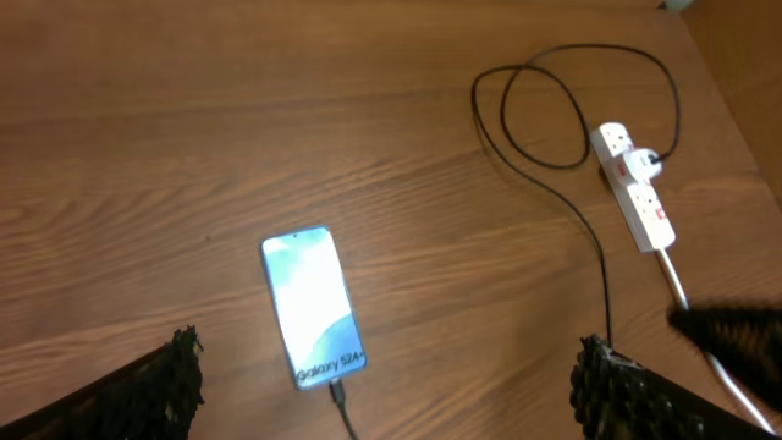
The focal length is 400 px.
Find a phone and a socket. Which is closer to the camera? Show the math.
Phone: pixel (315, 319), depth ~ 40.9 cm
Socket: pixel (644, 215), depth ~ 58.9 cm
Depths: 40.9 < 58.9
Closer: phone
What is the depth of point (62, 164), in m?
0.383
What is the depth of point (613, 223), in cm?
60.1
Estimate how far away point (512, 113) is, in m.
0.599
